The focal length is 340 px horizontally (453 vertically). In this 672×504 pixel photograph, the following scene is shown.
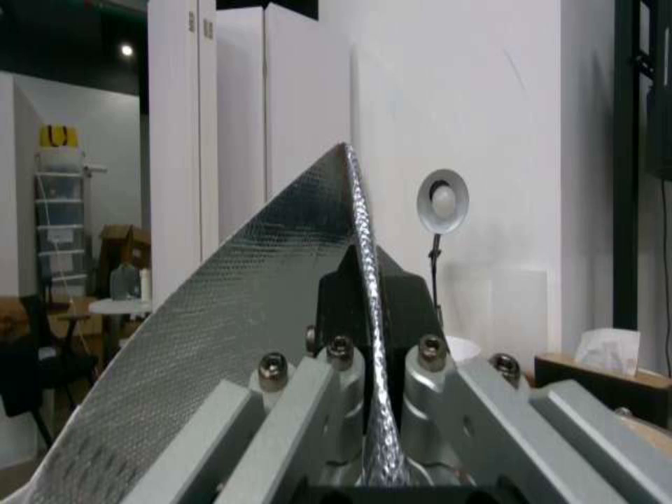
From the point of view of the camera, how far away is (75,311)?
8.081 ft

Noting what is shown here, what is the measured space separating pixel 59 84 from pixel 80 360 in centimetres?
373.1

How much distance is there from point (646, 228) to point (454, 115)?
630mm

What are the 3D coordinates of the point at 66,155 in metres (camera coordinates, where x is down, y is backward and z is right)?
(-0.695, -3.065, -2.445)

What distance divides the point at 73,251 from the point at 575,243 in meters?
3.73

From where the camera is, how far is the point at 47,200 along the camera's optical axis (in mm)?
2976

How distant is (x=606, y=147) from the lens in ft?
3.19

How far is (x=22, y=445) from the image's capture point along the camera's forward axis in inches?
79.96

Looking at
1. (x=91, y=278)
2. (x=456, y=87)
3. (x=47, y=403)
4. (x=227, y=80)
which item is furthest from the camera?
(x=91, y=278)

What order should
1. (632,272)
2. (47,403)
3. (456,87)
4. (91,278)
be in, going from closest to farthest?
(632,272)
(456,87)
(47,403)
(91,278)

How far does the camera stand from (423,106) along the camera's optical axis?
1234mm

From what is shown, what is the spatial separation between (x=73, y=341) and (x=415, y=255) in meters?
2.68

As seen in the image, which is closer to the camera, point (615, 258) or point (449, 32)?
point (615, 258)

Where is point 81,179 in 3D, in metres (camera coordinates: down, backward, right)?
(-0.537, -3.123, -2.354)

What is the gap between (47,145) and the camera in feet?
9.96

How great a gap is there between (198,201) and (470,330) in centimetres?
94.6

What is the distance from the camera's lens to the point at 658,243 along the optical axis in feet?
3.49

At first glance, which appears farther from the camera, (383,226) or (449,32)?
(383,226)

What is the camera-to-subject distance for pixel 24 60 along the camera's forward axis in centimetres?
422.3

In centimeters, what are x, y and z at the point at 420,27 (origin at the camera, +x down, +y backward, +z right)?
(-63.1, -123.8, 31.1)

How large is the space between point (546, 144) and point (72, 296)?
3.68 m

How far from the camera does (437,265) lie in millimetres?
1184

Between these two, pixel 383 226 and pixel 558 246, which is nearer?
pixel 558 246
